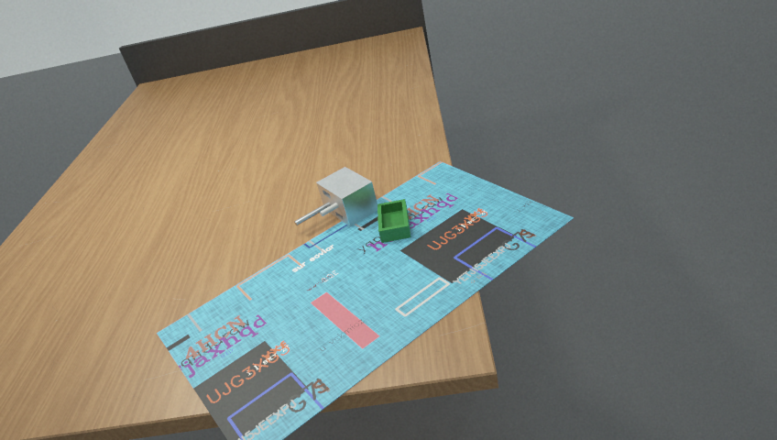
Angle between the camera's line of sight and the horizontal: 35 deg
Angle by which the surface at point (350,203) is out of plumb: 0 deg
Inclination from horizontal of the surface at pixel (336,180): 0 deg
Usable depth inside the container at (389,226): 1.7 cm
